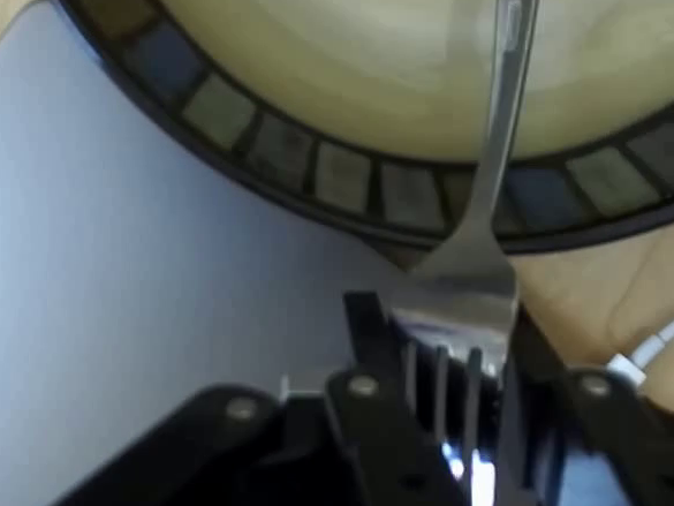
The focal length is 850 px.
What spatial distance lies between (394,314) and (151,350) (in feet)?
0.247

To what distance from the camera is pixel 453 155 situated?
0.668 ft

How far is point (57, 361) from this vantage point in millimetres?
204

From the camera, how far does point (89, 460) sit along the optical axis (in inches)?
8.31

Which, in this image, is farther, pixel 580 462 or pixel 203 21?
pixel 203 21

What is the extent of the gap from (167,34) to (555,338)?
0.137 meters

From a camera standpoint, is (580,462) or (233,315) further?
(233,315)

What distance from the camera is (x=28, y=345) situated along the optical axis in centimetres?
20.2

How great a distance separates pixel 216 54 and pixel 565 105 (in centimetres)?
8.6

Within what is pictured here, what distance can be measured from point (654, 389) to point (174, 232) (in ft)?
0.479

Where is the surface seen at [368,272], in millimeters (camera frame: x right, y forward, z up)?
(7, 213, -5)

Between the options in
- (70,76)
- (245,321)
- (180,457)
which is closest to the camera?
(180,457)

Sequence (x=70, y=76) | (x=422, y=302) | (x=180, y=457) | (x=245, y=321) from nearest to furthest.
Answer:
(x=180, y=457), (x=422, y=302), (x=70, y=76), (x=245, y=321)

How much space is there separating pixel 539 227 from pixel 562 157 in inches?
1.02

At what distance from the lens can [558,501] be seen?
0.129 meters

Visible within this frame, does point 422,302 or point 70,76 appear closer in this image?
point 422,302

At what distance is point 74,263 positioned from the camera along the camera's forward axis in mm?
199

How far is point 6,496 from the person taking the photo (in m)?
0.210

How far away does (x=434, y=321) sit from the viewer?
0.520 ft

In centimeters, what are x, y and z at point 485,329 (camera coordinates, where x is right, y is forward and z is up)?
(2.7, 15.7, -1.4)

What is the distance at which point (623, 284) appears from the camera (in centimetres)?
24.1

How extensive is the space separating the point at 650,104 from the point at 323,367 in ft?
0.335

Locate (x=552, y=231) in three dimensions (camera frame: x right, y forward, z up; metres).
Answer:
(0.046, 0.188, 0.005)
